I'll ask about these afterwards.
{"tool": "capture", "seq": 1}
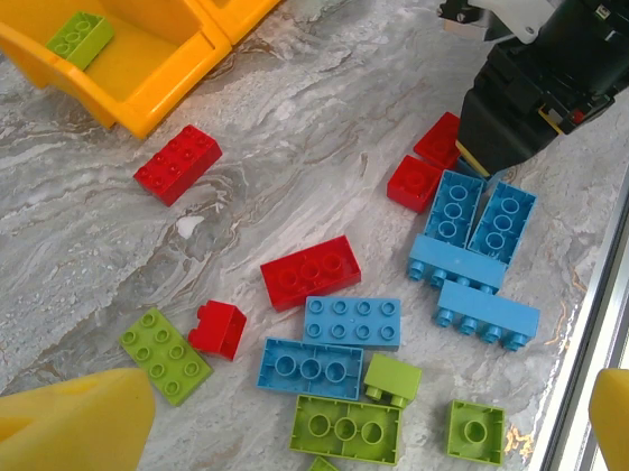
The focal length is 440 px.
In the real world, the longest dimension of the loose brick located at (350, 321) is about 0.06 m.
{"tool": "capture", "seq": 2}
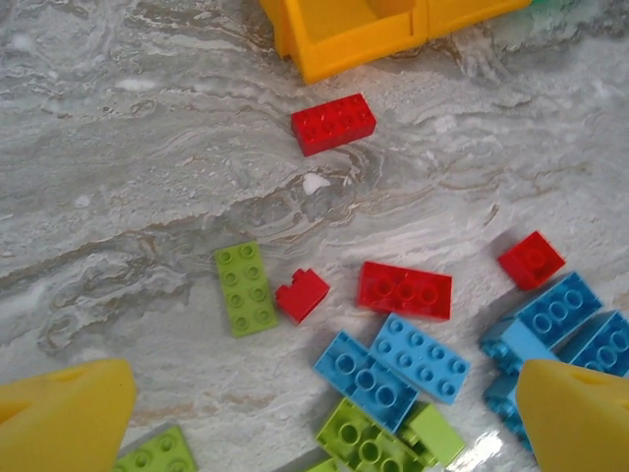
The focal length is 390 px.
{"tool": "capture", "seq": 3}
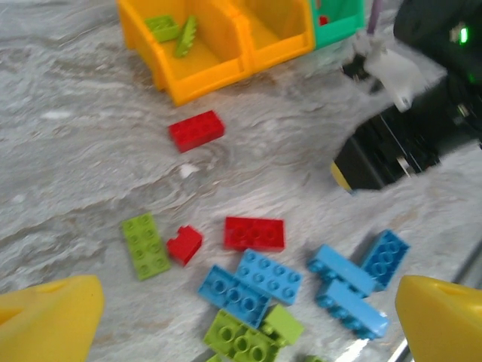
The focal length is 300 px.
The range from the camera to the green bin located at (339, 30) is 0.48 m.
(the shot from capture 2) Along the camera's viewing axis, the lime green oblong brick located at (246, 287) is 0.27 m out.
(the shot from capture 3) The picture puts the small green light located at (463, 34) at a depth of 0.16 m.
